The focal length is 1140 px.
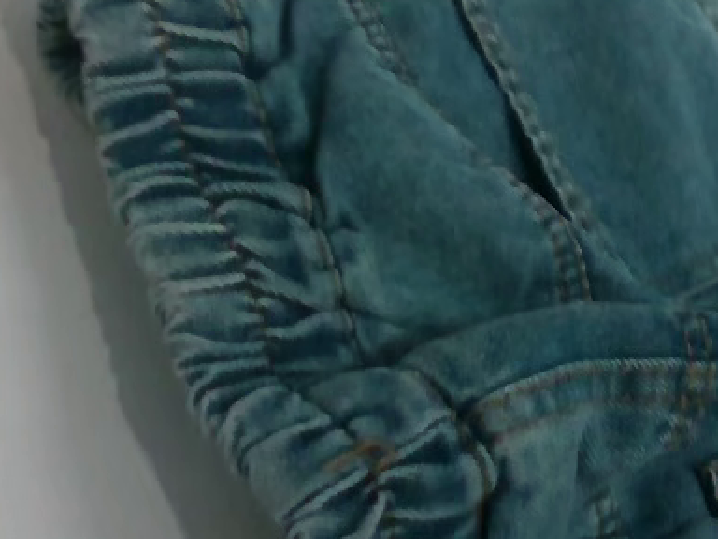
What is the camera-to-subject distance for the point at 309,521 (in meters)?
0.20

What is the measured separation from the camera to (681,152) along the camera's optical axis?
1.098ft

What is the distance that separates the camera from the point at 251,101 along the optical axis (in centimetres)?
24.7

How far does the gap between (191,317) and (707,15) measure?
234 mm

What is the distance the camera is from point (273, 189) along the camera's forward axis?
0.785 feet

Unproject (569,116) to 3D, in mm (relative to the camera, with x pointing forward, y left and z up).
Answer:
(316, -58, 42)

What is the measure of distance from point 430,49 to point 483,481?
0.409ft

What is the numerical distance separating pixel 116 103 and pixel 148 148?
11mm

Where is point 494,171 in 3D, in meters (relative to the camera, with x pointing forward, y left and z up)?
(0.267, -0.032, 0.023)

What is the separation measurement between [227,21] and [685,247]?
0.484 ft

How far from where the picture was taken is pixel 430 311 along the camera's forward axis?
0.24 m

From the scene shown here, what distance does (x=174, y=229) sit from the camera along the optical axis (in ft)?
0.75

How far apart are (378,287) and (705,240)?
0.428 feet

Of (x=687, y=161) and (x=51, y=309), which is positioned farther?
(x=687, y=161)

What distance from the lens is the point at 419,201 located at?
25.0 cm

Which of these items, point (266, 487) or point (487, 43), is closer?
point (266, 487)

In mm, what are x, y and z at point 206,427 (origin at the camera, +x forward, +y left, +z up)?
(216, 29, -30)

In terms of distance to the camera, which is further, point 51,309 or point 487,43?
point 487,43

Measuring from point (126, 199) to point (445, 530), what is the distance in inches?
3.58

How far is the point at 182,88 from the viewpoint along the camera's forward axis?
0.24 m

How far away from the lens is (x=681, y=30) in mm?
357
